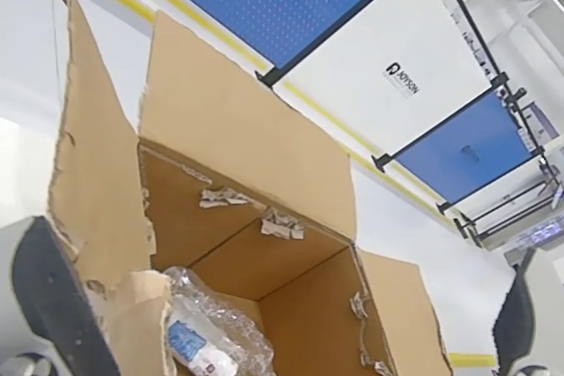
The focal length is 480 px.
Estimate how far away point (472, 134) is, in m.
3.929
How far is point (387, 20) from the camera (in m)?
2.681
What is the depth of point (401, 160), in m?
4.026
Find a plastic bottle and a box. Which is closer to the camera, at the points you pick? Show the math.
Plastic bottle: pixel (211, 336), depth ≈ 45.6 cm
Box: pixel (224, 185), depth ≈ 40.7 cm
Compare the depths: 40.7 < 45.6
Closer to the camera: box
